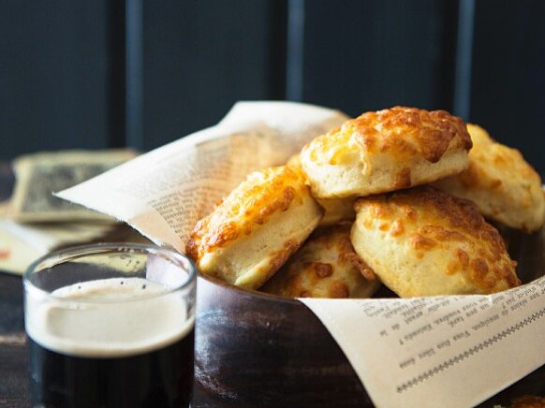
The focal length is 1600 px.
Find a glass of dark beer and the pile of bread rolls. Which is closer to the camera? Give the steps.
Glass of dark beer: at (110, 376), depth ≈ 58.8 cm
Pile of bread rolls: at (375, 213), depth ≈ 66.9 cm
Comparison: 58.8 < 66.9
Closer to the camera: glass of dark beer
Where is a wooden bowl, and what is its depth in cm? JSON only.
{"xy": [307, 365], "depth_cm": 62.7}
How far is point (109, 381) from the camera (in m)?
0.588
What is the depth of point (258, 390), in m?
0.641
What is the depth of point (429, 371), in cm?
62.1
